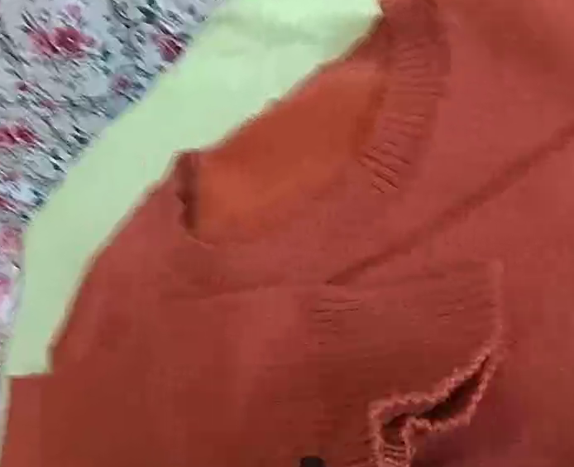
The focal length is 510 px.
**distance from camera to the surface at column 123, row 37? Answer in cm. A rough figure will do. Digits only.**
35

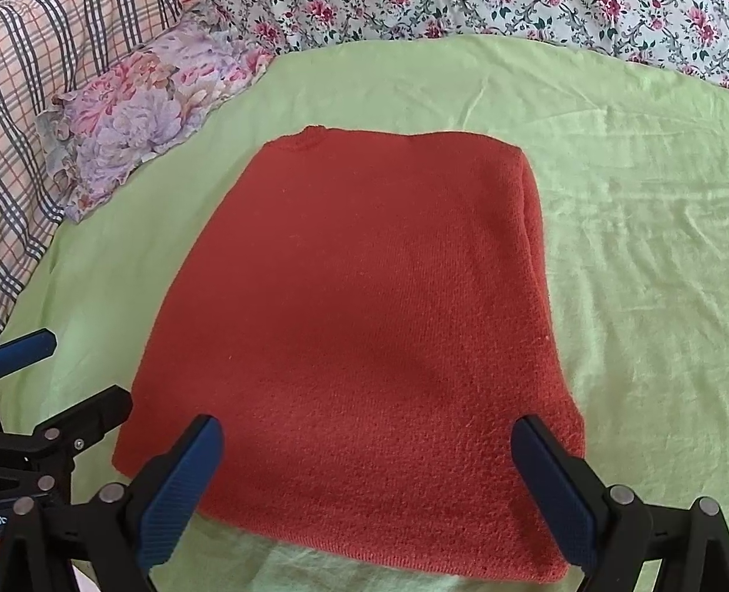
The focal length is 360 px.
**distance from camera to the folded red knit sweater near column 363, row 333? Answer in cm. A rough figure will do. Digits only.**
18

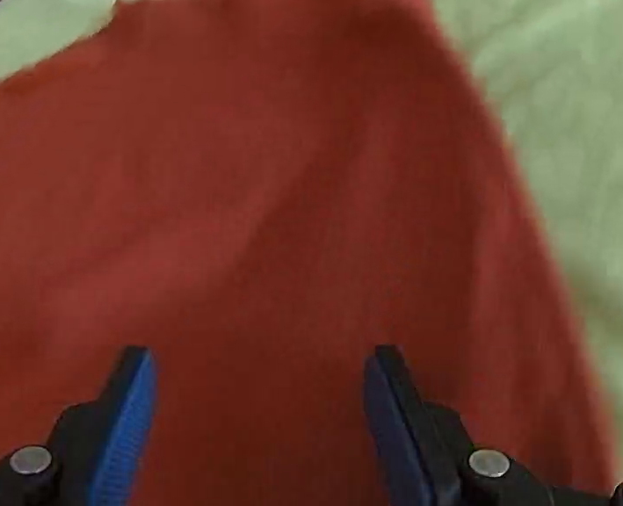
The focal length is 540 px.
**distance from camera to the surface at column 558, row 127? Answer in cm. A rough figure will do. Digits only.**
17

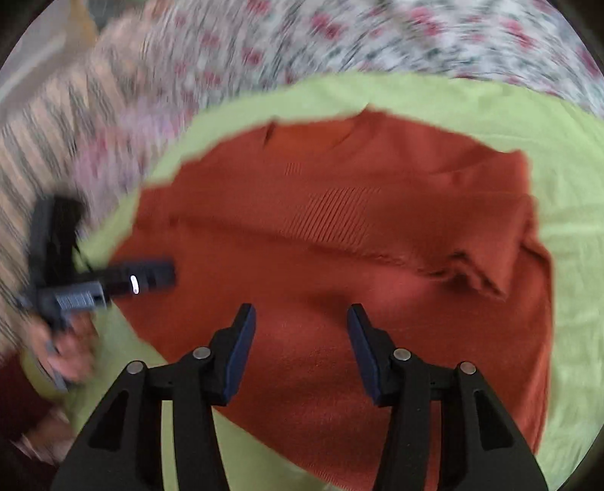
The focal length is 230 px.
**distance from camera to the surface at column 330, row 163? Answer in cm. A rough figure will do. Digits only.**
21

